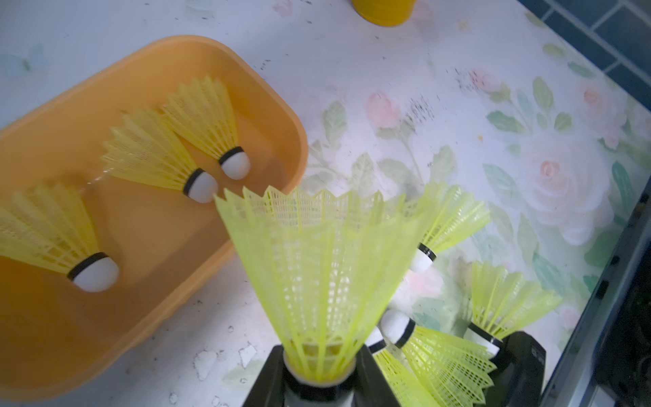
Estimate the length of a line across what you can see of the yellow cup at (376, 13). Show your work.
Real span ≈ 7.1 cm
Edge pixels: (358, 13), (411, 13)
Span in the image = 411 - 358 = 53 px
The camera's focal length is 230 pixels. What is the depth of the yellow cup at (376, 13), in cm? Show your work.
Distance = focal length × real span / span in the image = 230 × 7.1 / 53 = 30.8 cm
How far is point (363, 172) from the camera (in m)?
0.247
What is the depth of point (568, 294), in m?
0.245
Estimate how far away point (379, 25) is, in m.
0.299
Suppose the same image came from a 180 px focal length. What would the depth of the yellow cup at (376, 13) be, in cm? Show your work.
Distance = focal length × real span / span in the image = 180 × 7.1 / 53 = 24.1 cm
